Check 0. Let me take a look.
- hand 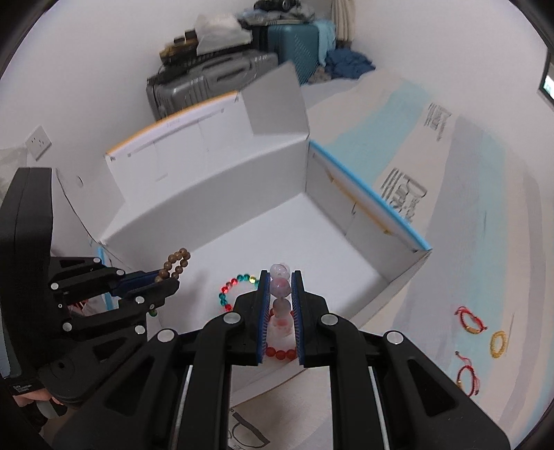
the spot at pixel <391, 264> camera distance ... 268 mm
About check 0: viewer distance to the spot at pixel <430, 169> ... 468 mm
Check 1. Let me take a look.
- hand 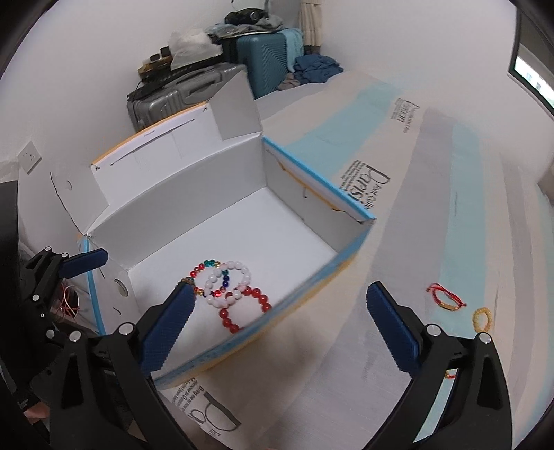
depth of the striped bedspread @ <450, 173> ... 506 mm
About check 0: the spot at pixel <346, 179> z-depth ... 268 mm
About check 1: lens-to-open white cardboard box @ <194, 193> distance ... 326 mm
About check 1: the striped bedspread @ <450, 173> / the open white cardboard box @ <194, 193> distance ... 707 mm
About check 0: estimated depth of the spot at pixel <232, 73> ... 543 mm
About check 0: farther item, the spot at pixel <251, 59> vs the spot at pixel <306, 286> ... the spot at pixel <251, 59>
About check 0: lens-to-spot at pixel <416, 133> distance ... 559 mm
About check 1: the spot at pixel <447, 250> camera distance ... 351 mm
